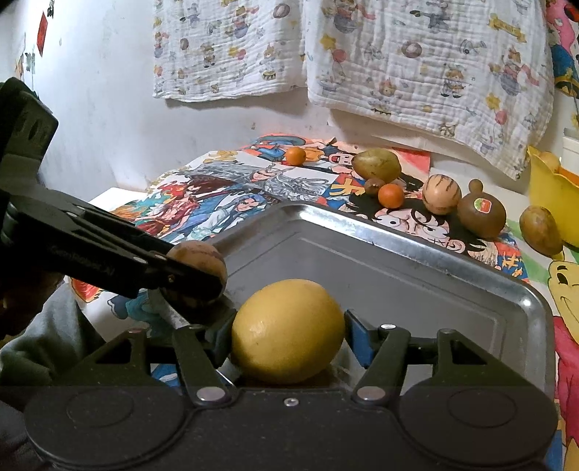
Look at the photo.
Of point (243,78) and the lemon at (286,332), the one sitting further away is point (243,78).
The distance of point (240,239) from the lemon at (286,332) is about 175 millimetres.
The image puts point (112,184) at a depth of 1156 millimetres.
Checking point (112,134) against point (79,178), the farther from the camera turns out to be point (79,178).
The direct distance between point (243,78) and point (174,239) works out to 456 millimetres.
